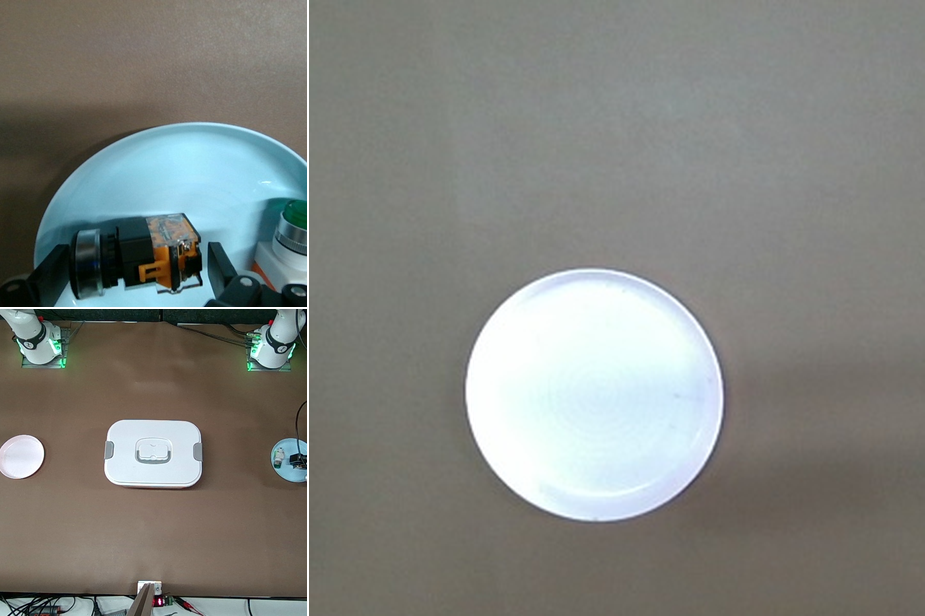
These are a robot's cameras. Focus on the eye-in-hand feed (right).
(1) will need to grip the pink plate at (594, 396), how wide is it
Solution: roughly 18.6 cm
